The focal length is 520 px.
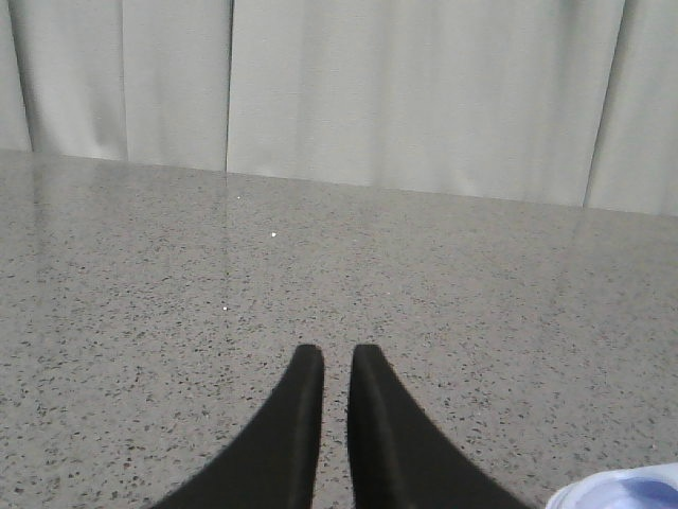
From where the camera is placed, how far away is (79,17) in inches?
23.16

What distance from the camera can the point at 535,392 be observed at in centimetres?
27.7

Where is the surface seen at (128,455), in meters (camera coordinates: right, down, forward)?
(-0.085, 0.090, 0.213)

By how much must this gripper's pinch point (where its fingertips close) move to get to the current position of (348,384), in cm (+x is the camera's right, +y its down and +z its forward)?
(0.5, 4.5, 15.3)

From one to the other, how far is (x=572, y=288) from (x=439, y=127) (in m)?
0.284

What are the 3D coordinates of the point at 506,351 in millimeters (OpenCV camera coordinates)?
(100, 70, 312)

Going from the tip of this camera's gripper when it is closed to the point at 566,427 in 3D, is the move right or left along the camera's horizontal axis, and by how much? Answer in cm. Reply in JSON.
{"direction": "right", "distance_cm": 11.0}

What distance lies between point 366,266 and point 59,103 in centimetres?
45.2

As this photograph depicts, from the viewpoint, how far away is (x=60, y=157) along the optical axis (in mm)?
627

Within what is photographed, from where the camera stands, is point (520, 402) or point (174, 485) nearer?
point (174, 485)

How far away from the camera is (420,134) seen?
2.071 ft

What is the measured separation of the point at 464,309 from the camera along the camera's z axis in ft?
1.172

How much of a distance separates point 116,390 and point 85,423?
2.3 cm

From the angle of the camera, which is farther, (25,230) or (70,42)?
(70,42)

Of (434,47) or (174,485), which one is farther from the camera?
(434,47)

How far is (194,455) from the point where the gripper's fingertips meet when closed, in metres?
0.130

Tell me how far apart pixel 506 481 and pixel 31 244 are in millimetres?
358

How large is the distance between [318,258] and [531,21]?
0.370 meters

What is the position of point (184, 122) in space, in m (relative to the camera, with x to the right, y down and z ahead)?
(-0.183, -0.131, 0.619)

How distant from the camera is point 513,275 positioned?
42.1cm

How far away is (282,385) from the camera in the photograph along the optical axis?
0.092 meters

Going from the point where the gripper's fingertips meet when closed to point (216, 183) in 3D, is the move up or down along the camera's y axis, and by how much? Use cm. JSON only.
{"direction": "up", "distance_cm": 8.8}

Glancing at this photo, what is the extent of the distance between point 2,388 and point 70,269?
0.421ft

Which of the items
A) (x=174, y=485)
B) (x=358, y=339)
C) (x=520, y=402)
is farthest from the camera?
(x=358, y=339)

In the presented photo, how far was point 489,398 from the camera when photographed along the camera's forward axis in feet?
0.885

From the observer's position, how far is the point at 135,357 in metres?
0.273

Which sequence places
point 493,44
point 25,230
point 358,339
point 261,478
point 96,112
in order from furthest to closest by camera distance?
point 96,112
point 493,44
point 25,230
point 358,339
point 261,478
